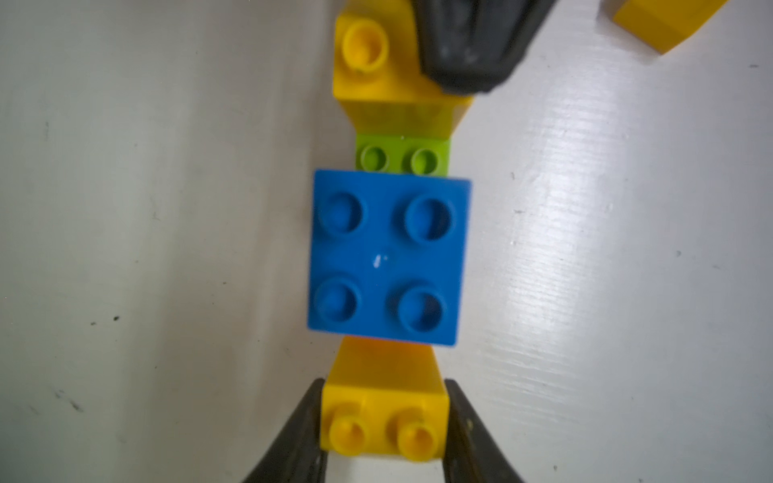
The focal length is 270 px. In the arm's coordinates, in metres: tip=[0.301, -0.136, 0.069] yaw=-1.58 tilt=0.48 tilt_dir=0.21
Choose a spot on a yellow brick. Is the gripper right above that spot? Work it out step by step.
Yellow brick: at (385, 396)
Going straight down, the gripper lands at: (386, 393)
Gap right in the image ≈ 0.002 m
Gap up in the image ≈ 0.012 m
Image right, in the arm's axes = (cos(yaw), sin(yaw)) = (cos(-1.58), sin(-1.58)) = (-0.009, -1.000)
Image up, in the arm's axes = (-sin(yaw), cos(yaw)) = (1.000, -0.009)
Move = gap right * image right + gap up * image up = 0.002 * (-0.009, -1.000) + 0.012 * (1.000, -0.009) = (0.012, -0.002) m
Goal = tip + move = (0.301, -0.136) + (0.012, -0.002) = (0.313, -0.138) m
Distance to move = sqrt(0.012^2 + (-0.002)^2) = 0.012 m
Lined up (within 0.02 m)? 0.012 < 0.02, so yes
